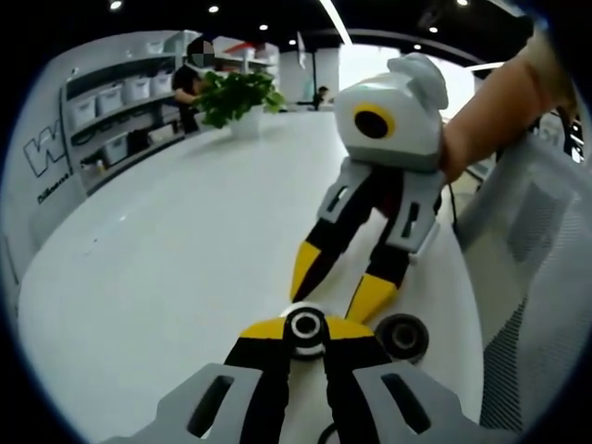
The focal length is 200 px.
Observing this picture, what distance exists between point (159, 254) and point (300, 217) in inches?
7.50

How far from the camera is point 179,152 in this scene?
2.200ft

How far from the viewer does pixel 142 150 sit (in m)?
1.403

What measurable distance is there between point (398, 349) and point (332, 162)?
383 mm

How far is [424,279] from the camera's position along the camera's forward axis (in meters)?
0.161

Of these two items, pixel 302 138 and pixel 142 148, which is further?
pixel 142 148

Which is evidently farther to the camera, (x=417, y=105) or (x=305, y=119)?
(x=305, y=119)

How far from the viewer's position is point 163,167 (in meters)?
0.514

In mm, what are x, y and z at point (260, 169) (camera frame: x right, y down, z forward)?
(-90, -121, 394)

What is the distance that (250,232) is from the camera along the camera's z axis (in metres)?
0.229

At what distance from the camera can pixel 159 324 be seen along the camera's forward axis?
128 mm

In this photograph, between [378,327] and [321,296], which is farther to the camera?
[321,296]

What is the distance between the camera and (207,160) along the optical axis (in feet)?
1.631

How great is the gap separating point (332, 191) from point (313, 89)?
6.629ft

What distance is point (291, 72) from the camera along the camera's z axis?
365.4cm

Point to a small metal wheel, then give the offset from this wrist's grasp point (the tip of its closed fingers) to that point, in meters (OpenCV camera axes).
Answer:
(306, 326), offset (-0.001, 0.009, 0.008)

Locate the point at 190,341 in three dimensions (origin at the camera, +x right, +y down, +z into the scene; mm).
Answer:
(-92, 93, 120)
